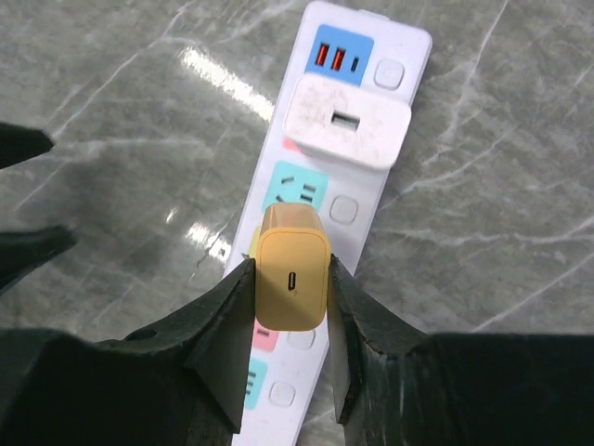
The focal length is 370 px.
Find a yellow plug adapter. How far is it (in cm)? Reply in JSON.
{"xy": [293, 245], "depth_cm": 13.5}
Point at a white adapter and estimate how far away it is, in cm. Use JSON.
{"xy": [335, 118], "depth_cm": 16.4}
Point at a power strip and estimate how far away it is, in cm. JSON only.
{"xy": [364, 50], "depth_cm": 21.3}
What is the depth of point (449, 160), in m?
0.243
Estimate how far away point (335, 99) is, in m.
0.163
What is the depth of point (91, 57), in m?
0.261
